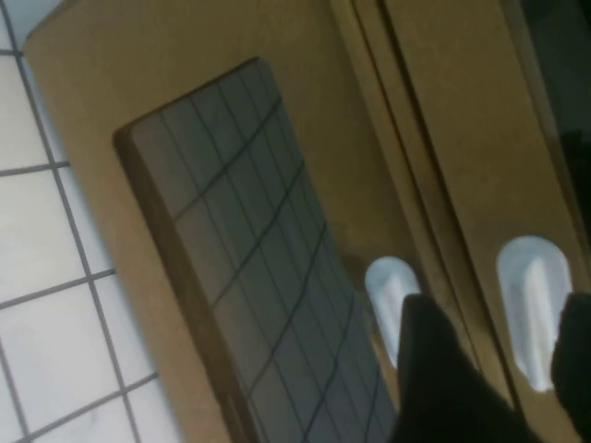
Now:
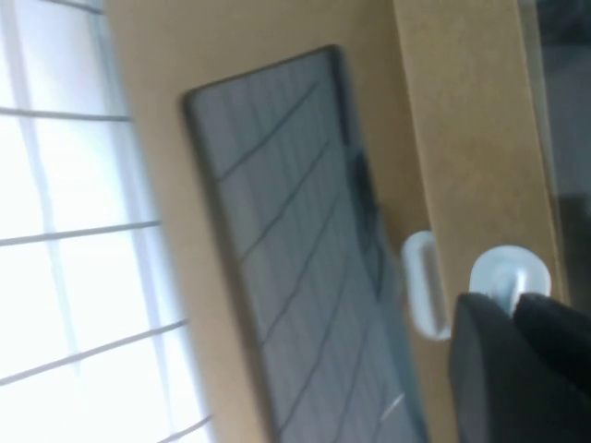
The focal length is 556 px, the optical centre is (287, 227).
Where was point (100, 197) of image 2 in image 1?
[43, 254]
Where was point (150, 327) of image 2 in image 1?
[118, 386]
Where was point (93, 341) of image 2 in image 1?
[52, 413]
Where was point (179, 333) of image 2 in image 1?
[156, 385]
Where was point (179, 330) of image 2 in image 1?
[156, 382]
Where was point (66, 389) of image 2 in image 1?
out of view
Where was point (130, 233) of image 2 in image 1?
[84, 286]
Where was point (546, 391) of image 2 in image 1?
on the gripper
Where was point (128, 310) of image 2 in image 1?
[91, 372]
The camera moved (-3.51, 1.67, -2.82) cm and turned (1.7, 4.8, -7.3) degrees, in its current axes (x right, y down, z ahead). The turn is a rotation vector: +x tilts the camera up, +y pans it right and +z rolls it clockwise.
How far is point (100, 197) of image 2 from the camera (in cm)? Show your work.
Same point in image 1: (43, 254)
Lens distortion: small
With the camera's turn undone = (43, 254) rotated by (-1.7, -4.8, 7.3) degrees = (-18, 236)
Shift in x = -18 - 100 = -118 px
Pixels from centre = -18 - 287 = -305 px
Depth = (focal length × move right - pixels from centre × move ahead) / shift = (556 × (-3.51) - (-305) × (-2.82)) / (-118) = (-1951.56 - 860.1) / (-118) = -2811.66 / (-118) = 23.8 cm
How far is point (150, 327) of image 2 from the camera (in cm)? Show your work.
Same point in image 1: (118, 386)
Lens distortion: small
With the camera's turn undone = (118, 386) rotated by (-1.7, -4.8, 7.3) degrees = (43, 382)
Shift in x = 43 - 150 = -107 px
Pixels from centre = 43 - 287 = -244 px
Depth = (focal length × move right - pixels from centre × move ahead) / shift = (556 × (-3.51) - (-244) × (-2.82)) / (-107) = (-1951.56 - 688.08) / (-107) = -2639.64 / (-107) = 24.7 cm
